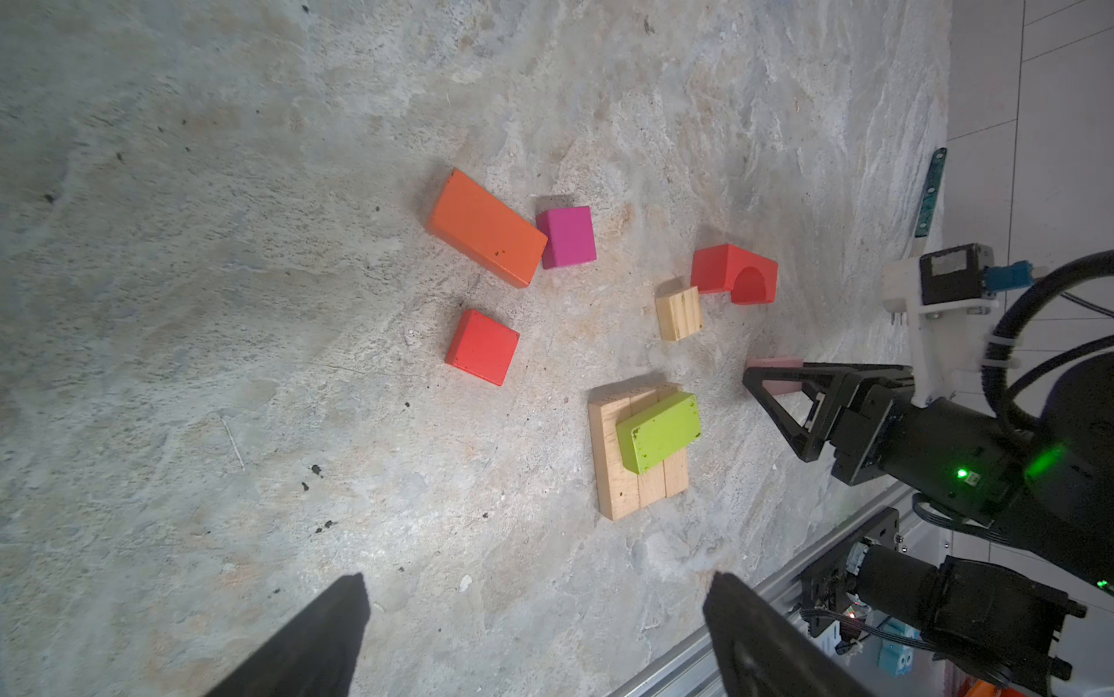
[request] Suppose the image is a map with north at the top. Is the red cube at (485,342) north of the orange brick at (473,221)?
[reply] no
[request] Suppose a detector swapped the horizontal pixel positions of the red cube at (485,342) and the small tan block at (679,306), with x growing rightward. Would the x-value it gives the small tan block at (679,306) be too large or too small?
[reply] too small
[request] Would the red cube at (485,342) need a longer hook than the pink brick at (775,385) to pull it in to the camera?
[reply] no
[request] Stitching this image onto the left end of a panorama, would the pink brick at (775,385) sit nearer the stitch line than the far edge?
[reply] yes
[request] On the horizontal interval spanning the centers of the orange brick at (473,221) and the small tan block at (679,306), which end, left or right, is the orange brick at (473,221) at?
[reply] left
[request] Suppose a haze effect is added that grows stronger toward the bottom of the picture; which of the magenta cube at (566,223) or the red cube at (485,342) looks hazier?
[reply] the red cube
